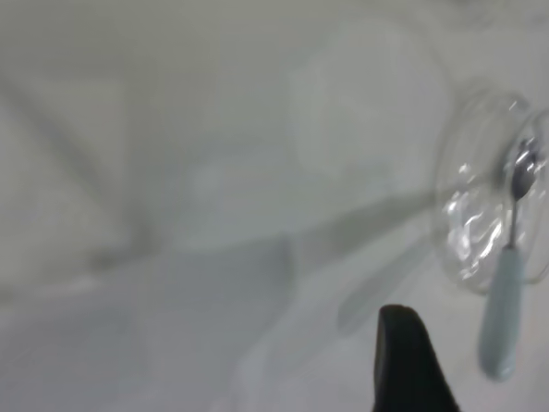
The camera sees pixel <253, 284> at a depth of 17 centimetres.
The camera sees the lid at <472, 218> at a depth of 26 centimetres.
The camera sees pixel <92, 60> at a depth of 13 centimetres.
